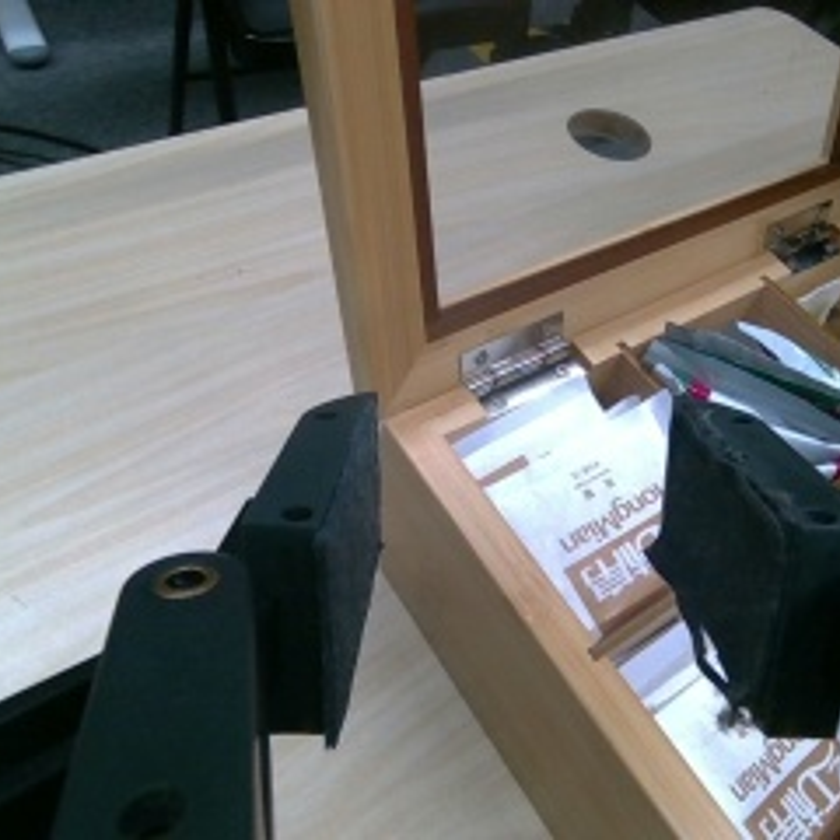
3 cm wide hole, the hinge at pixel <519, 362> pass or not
yes

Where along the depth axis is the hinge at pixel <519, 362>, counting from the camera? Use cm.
22.4 cm

